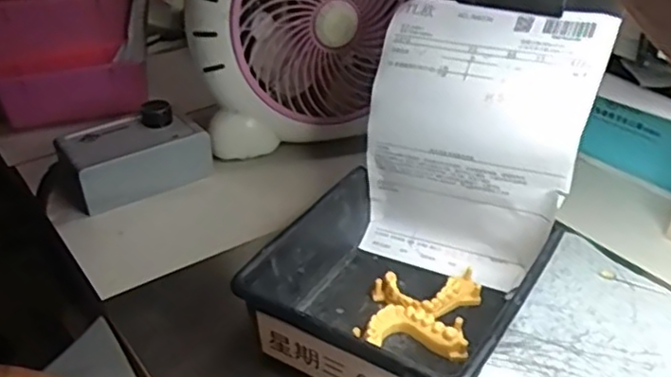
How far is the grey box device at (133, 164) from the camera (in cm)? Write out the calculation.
Opposite edges: (56, 182), (207, 132)
Actual size: about 15.4 cm
Size in the image = sqrt((207 - 56)^2 + (182 - 132)^2) = 159 px
Focal length: about 640 px
Depth = focal length * actual size / size in the image = 640 * 15.4 / 159 = 62.0 cm
